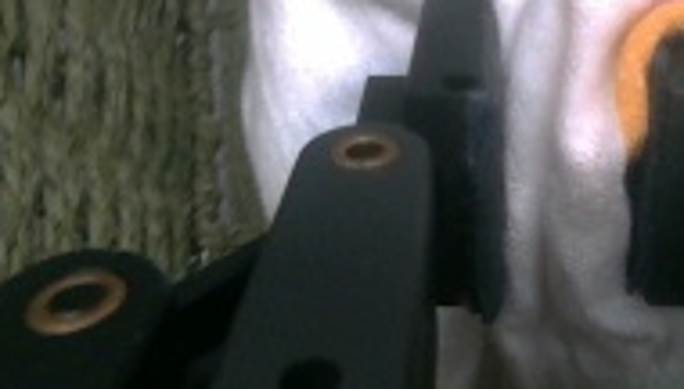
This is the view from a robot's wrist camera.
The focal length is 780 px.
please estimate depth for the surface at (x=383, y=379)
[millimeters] 55 mm.
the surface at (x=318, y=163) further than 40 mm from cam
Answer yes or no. Yes.
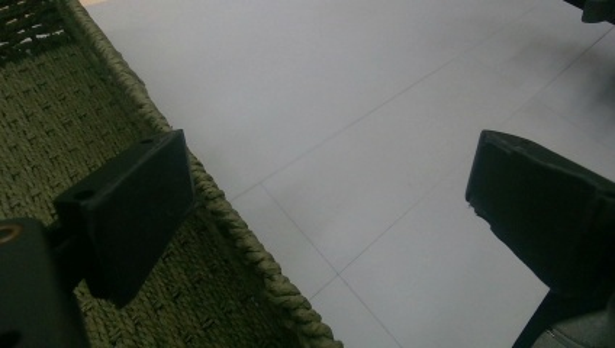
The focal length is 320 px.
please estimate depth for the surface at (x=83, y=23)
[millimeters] 151 mm.
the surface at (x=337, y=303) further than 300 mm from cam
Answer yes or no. No.
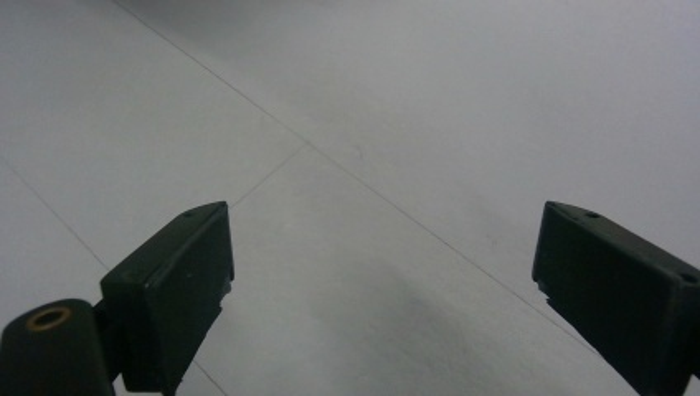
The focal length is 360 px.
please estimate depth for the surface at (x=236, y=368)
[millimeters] 119 mm.
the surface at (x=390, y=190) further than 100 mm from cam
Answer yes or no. Yes.
